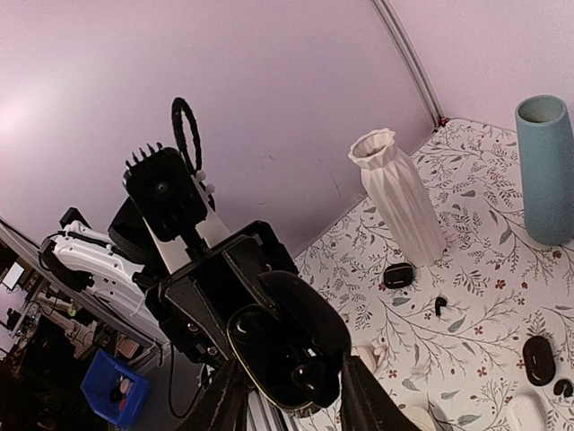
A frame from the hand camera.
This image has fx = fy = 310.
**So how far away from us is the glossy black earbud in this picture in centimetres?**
9.0

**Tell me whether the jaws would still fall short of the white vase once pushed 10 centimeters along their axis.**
Yes.

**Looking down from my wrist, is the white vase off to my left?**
No.

